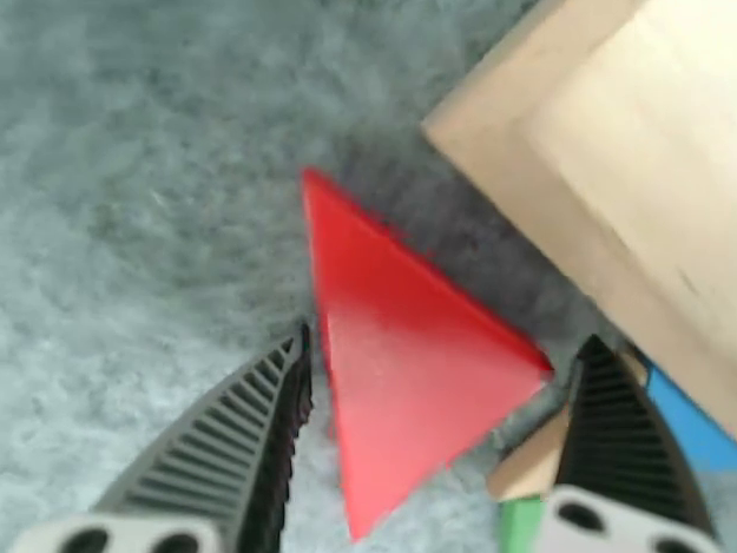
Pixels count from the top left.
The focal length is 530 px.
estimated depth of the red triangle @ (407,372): 114 mm
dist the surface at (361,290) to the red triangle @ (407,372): 22 mm
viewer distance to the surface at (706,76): 103 mm
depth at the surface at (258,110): 99 mm
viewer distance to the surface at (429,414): 119 mm
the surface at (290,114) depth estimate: 100 mm
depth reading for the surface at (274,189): 106 mm
